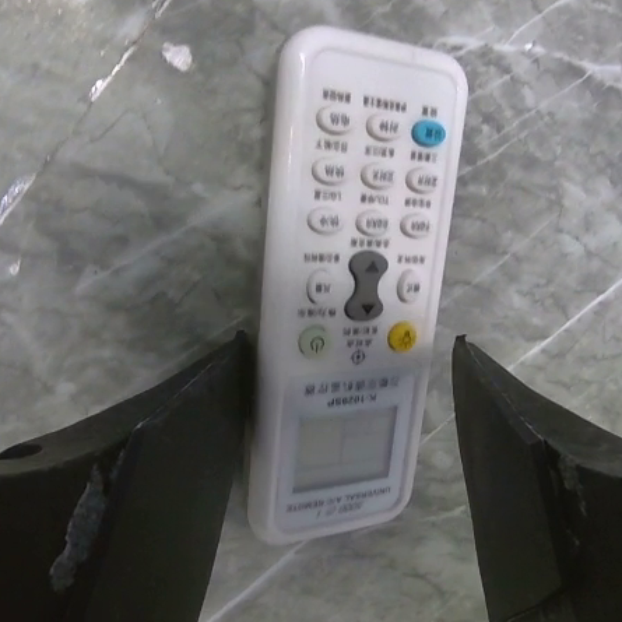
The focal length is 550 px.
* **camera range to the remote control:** 12.9cm.
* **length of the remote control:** 12.9cm.
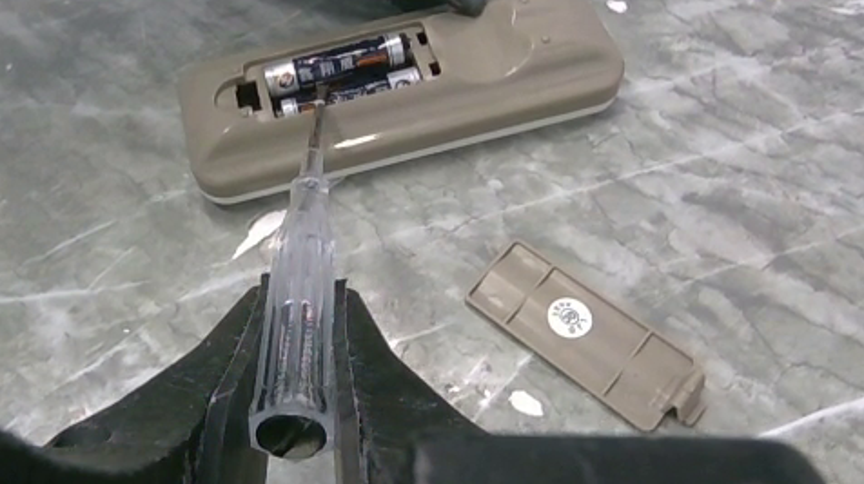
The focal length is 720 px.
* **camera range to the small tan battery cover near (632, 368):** 17.5cm.
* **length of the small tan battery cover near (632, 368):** 6.1cm.
